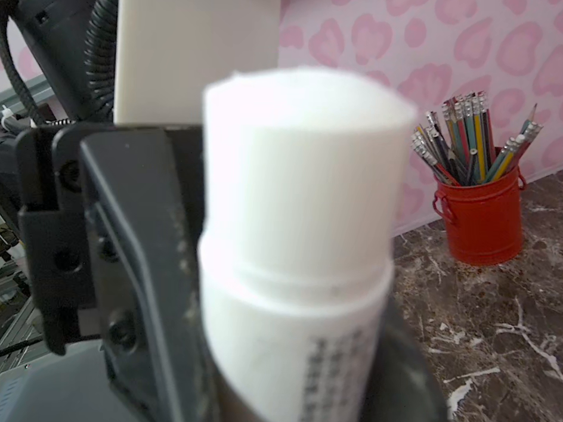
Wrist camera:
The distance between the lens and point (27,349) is 76.6 cm.
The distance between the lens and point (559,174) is 63.2 cm.
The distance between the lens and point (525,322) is 44.3 cm.
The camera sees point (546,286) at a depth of 47.3 cm.
